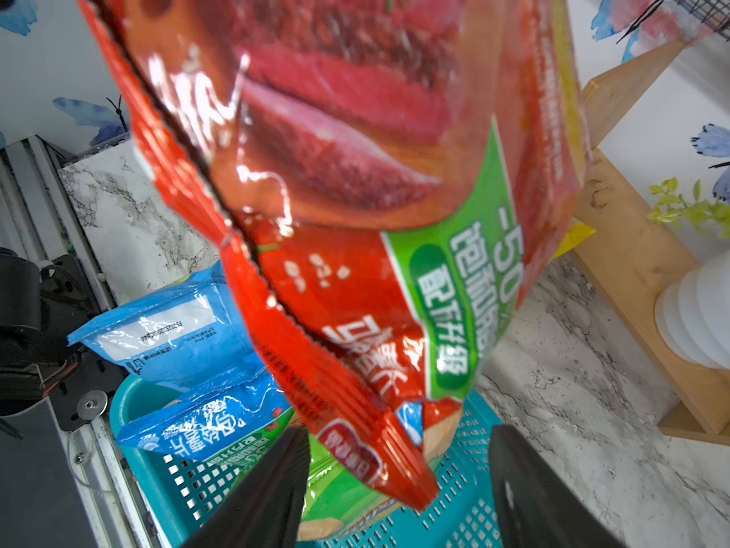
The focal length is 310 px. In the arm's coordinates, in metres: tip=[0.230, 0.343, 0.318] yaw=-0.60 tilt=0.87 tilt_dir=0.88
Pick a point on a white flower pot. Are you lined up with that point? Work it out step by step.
White flower pot: pixel (716, 328)
Spot straight below the gripper: (393, 447)
Error right in the image ≈ 0.338 m
Error up in the image ≈ 0.083 m
Image right, in the arm's axes = (cos(yaw), sin(yaw)) = (cos(-0.60), sin(-0.60)) = (0.825, -0.565)
Image up, in the arm's axes = (-sin(yaw), cos(yaw)) = (0.565, 0.825)
Move = error right × image right + error up × image up = 0.338 × (0.825, -0.565) + 0.083 × (0.565, 0.825) = (0.326, -0.122) m
New position = tip + move = (0.230, 0.343) + (0.326, -0.122) = (0.556, 0.221) m
Distance to move = √(0.326² + (-0.122)²) = 0.348 m
Lined up (within 0.02 m)? 0.348 ≥ 0.02, so no
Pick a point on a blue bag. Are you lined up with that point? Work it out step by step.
Blue bag: pixel (174, 335)
Spot straight below the gripper: (393, 447)
Error right in the image ≈ -0.138 m
Error up in the image ≈ 0.052 m
Image right, in the arm's axes = (cos(yaw), sin(yaw)) = (cos(-0.60), sin(-0.60)) = (0.825, -0.565)
Image up, in the arm's axes = (-sin(yaw), cos(yaw)) = (0.565, 0.825)
Move = error right × image right + error up × image up = -0.138 × (0.825, -0.565) + 0.052 × (0.565, 0.825) = (-0.084, 0.121) m
New position = tip + move = (0.230, 0.343) + (-0.084, 0.121) = (0.146, 0.464) m
Distance to move = √((-0.084)² + 0.121²) = 0.147 m
Lined up (within 0.02 m)? 0.147 ≥ 0.02, so no
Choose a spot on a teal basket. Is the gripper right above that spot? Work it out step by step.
Teal basket: pixel (184, 487)
Spot straight below the gripper: (393, 447)
Error right in the image ≈ -0.157 m
Error up in the image ≈ -0.049 m
Image right, in the arm's axes = (cos(yaw), sin(yaw)) = (cos(-0.60), sin(-0.60)) = (0.825, -0.565)
Image up, in the arm's axes = (-sin(yaw), cos(yaw)) = (0.565, 0.825)
Move = error right × image right + error up × image up = -0.157 × (0.825, -0.565) + (-0.049) × (0.565, 0.825) = (-0.157, 0.048) m
New position = tip + move = (0.230, 0.343) + (-0.157, 0.048) = (0.073, 0.391) m
Distance to move = √((-0.157)² + 0.048²) = 0.164 m
Lined up (within 0.02 m)? 0.164 ≥ 0.02, so no
